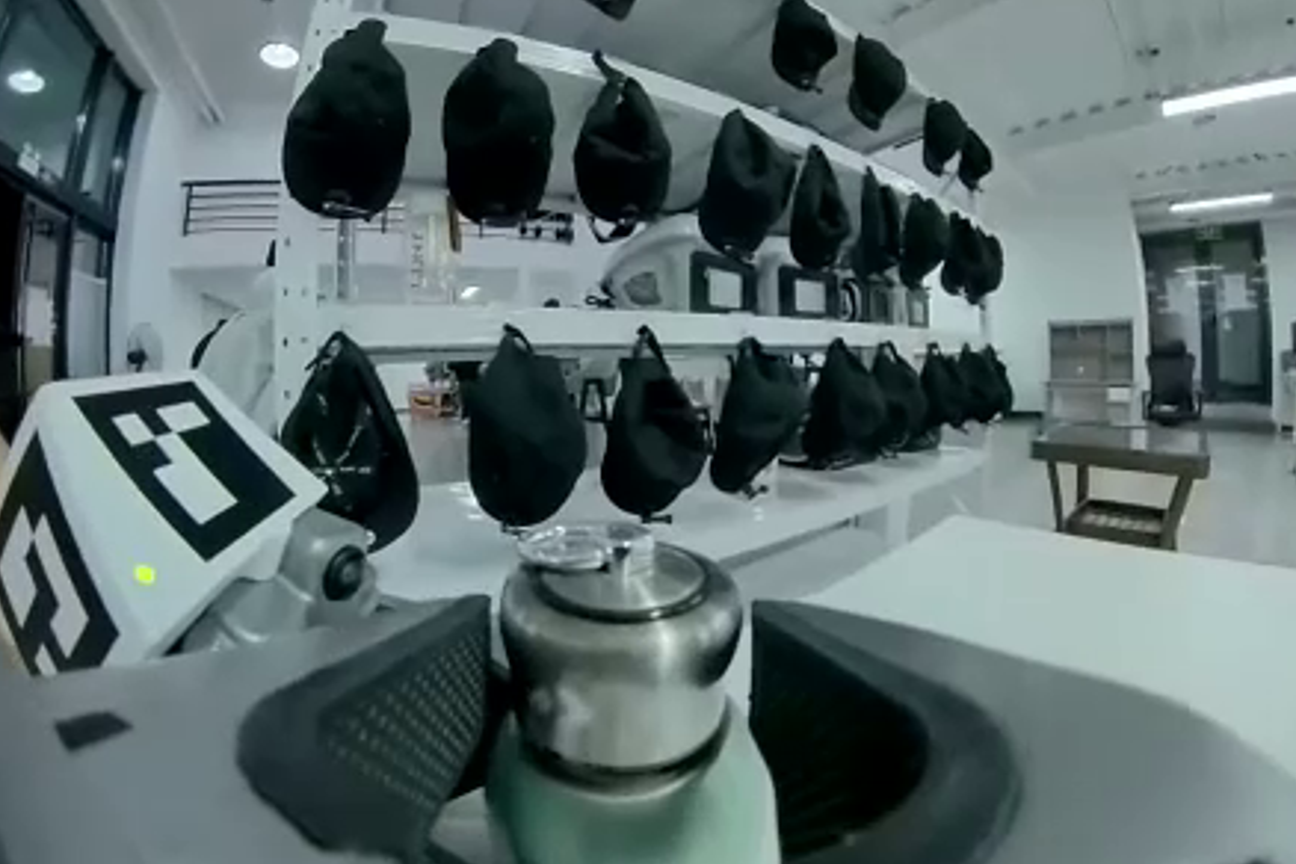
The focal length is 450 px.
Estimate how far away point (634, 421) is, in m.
0.60
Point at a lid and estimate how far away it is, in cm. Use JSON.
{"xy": [613, 575], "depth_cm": 9.9}
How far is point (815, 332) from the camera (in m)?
0.86
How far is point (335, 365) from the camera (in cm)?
44.9
